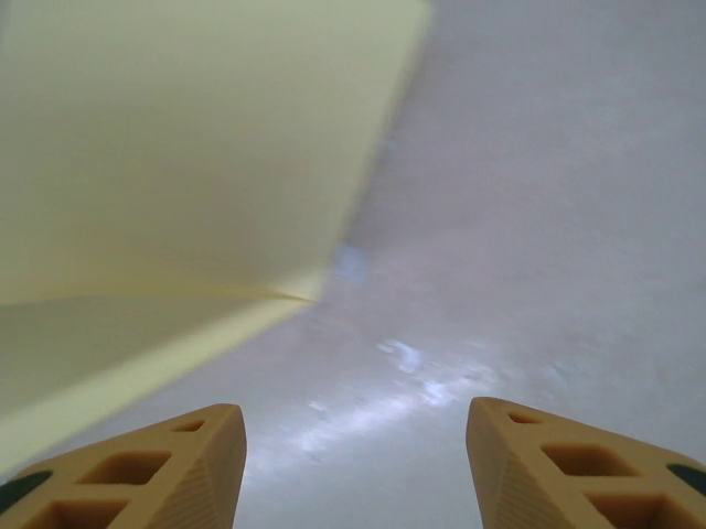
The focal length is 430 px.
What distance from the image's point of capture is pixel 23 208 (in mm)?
123

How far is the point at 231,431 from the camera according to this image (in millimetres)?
85

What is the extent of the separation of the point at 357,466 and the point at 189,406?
6.6 centimetres

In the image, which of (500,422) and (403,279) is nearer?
(500,422)

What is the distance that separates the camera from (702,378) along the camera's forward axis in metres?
0.202

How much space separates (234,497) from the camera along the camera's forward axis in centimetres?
8.8

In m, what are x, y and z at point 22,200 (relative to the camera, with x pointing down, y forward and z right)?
(-0.018, 0.123, -0.094)

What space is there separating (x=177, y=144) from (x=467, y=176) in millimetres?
101

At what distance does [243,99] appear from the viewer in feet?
0.447

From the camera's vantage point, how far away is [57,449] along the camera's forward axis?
133 millimetres

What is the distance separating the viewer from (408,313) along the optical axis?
15.9 centimetres

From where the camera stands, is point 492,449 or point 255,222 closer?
point 492,449

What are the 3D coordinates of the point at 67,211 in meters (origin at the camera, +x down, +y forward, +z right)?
(-0.015, 0.126, -0.083)

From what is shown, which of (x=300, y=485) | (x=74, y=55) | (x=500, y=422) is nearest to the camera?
(x=500, y=422)

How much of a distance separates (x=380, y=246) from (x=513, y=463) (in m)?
0.094

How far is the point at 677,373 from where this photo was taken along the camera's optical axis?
0.198 meters

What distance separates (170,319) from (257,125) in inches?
2.69
